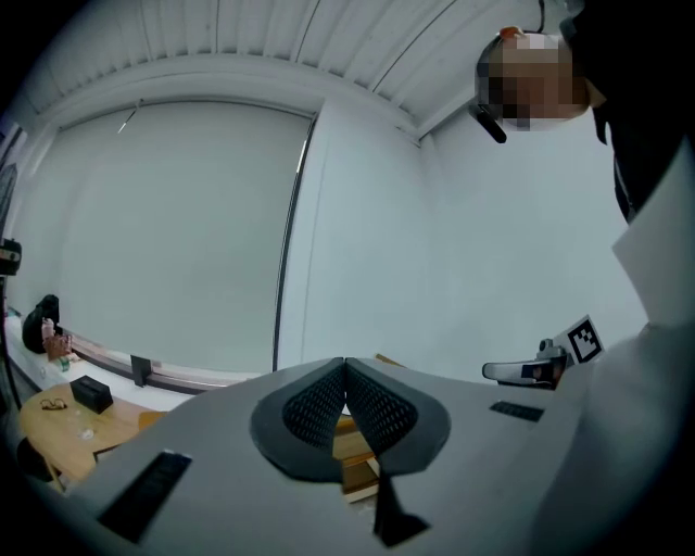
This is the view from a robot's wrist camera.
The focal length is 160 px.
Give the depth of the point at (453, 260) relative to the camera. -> 1030 mm from the camera.
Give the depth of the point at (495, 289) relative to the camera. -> 766 mm from the camera.
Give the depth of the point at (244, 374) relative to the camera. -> 714 mm from the camera.
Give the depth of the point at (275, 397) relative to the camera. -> 62 mm from the camera.
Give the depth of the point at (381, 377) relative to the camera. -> 79 mm from the camera.
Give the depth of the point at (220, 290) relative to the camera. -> 702 mm from the camera.
